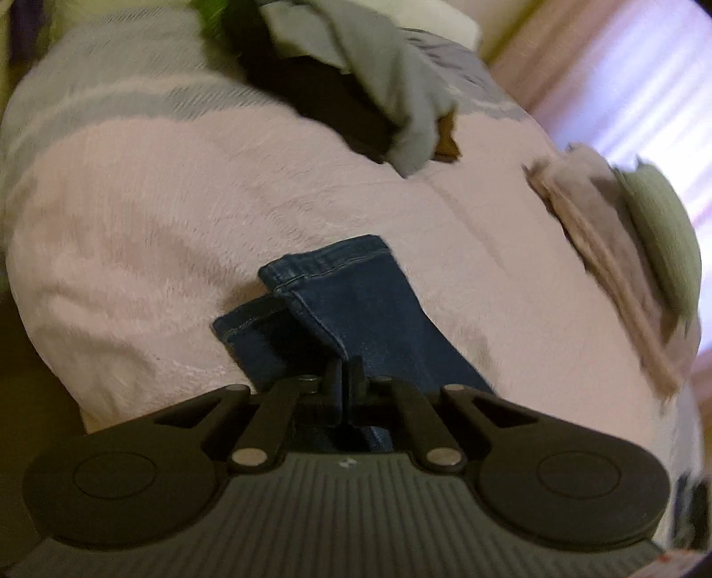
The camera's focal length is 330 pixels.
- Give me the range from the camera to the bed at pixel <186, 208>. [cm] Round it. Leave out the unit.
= 21
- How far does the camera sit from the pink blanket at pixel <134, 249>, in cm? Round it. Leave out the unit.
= 18
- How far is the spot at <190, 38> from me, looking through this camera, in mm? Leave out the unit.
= 337
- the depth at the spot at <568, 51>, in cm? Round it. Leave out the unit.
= 108
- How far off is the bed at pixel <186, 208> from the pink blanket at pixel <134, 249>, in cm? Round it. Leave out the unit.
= 5
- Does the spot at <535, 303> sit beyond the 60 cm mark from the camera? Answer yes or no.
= No
